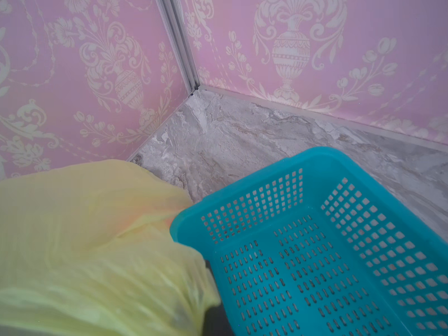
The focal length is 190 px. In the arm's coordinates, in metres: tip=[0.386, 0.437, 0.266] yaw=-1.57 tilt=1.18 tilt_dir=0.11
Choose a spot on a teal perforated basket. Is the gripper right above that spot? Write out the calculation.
Teal perforated basket: pixel (328, 261)
Spot straight below the gripper: (241, 310)
Error right in the image: about 0.135 m
Error up in the image: about 0.050 m
Image right, in the arm's axes = (cos(yaw), sin(yaw)) = (cos(-1.57), sin(-1.57)) = (0.001, -1.000)
Image up, in the arm's axes = (-sin(yaw), cos(yaw)) = (1.000, 0.001)
Move = error right * image right + error up * image up = 0.135 * (0.001, -1.000) + 0.050 * (1.000, 0.001) = (0.050, -0.135) m
Target = tip + move = (0.386, 0.437) + (0.050, -0.135) = (0.436, 0.302) m
Distance to move = sqrt(0.050^2 + (-0.135)^2) = 0.144 m
Lined up (within 0.02 m)? 0.144 >= 0.02, so no
